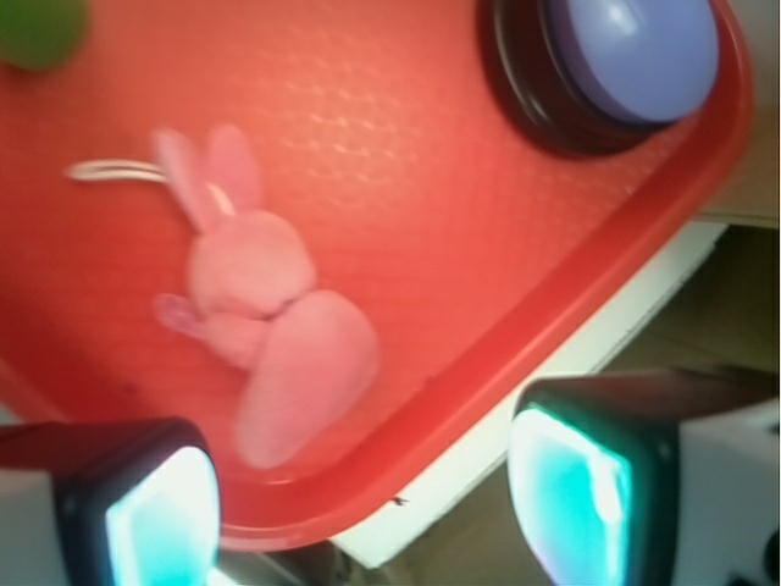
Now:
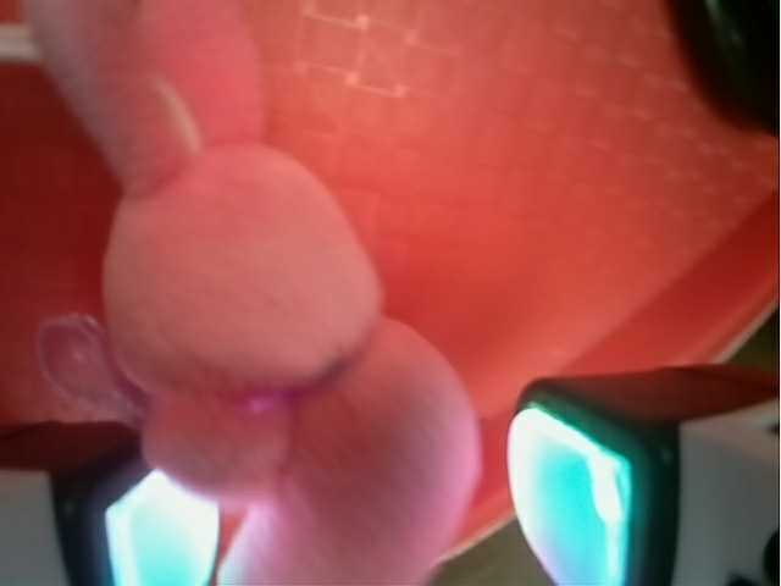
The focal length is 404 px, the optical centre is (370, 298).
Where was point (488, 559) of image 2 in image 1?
[451, 538]
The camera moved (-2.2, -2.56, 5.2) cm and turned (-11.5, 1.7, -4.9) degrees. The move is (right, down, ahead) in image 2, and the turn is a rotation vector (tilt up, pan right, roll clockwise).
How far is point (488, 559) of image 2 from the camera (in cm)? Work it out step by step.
In image 1: (451, 538)
Lens distortion: too large to triangulate
Depth by eye: about 15.0 cm
